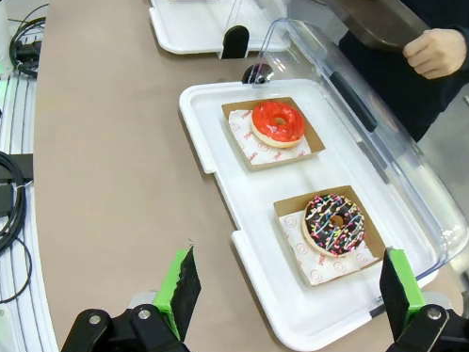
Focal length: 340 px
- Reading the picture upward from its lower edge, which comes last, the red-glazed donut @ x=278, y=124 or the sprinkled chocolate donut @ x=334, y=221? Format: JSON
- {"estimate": "the red-glazed donut"}
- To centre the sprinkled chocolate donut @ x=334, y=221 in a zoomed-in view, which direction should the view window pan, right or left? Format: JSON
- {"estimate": "right"}
